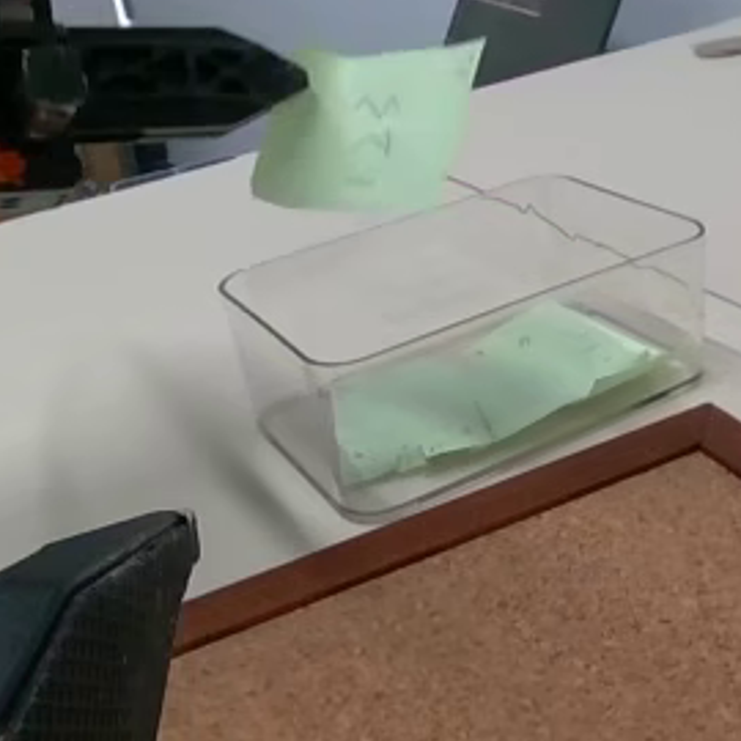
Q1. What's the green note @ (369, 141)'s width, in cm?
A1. roughly 5.7 centimeters

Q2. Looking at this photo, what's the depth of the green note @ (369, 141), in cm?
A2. roughly 30.6 centimeters

